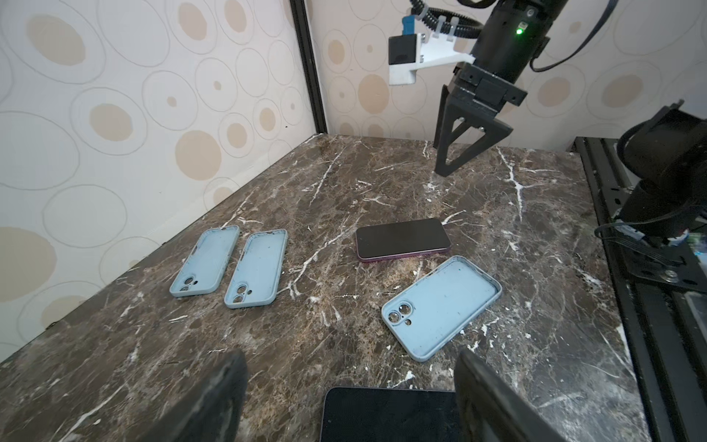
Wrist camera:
I need to know which of the spot at pixel (505, 174) and the spot at pixel (298, 115) is farther from the camera.
a: the spot at pixel (505, 174) b: the spot at pixel (298, 115)

b: the spot at pixel (298, 115)

I need to know which of the spot at pixel (580, 73) and the spot at pixel (609, 394) is farther from the camera.
a: the spot at pixel (580, 73) b: the spot at pixel (609, 394)

a: the spot at pixel (580, 73)

I need to know which of the spot at pixel (241, 330) and the spot at pixel (605, 77) is farther from the camera.
a: the spot at pixel (605, 77) b: the spot at pixel (241, 330)

a: the spot at pixel (605, 77)

Please report the distance between the lens and the spot at pixel (291, 304).
a: 14 inches b: 22 inches c: 36 inches d: 59 inches

a: 14 inches

Measure how far the spot at pixel (609, 394) and the spot at pixel (580, 73) are from each other.
a: 12 inches b: 76 inches c: 23 inches d: 42 inches

c: 23 inches

